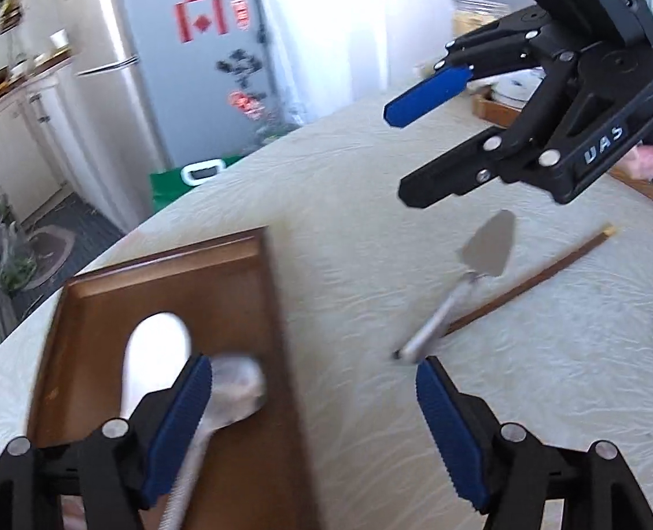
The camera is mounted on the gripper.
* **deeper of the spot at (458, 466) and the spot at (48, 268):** the spot at (48, 268)
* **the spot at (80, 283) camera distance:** 9.2 inches
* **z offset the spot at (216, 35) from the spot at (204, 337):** 18.9 inches
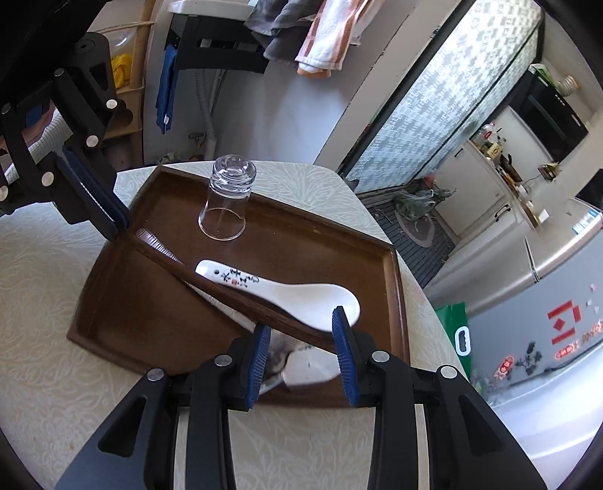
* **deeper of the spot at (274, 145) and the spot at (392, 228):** the spot at (392, 228)
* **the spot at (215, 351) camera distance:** 5.8 inches
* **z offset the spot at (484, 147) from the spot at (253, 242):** 42.3 inches
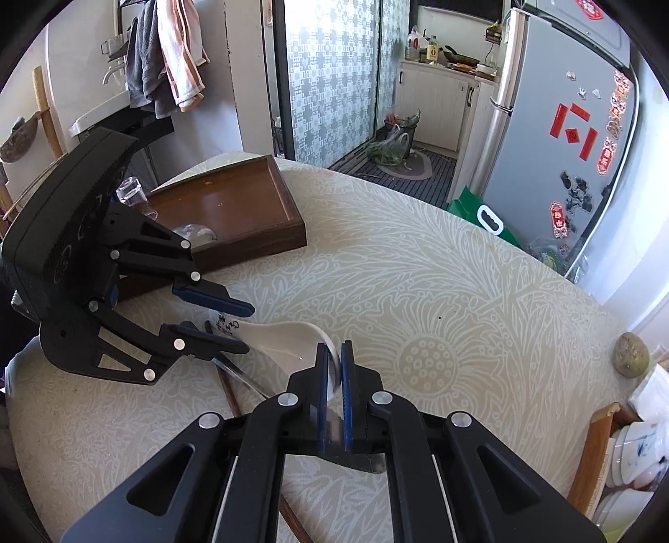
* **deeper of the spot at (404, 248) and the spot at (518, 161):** the spot at (518, 161)
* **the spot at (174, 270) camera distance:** 5.8 inches
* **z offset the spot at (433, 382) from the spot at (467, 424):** 3.9 inches
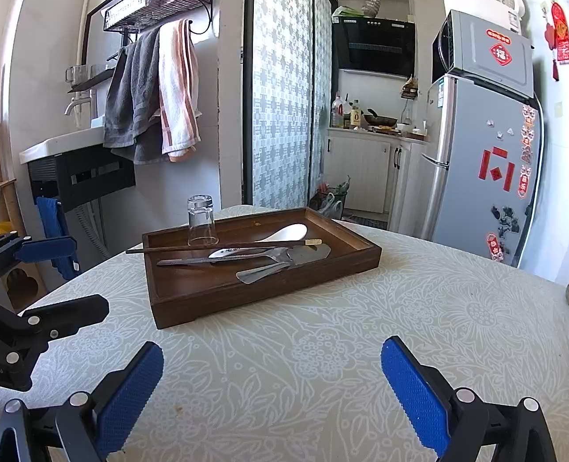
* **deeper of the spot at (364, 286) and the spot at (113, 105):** the spot at (113, 105)
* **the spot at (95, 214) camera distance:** 39.0 inches
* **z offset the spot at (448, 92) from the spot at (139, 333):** 17.6 inches
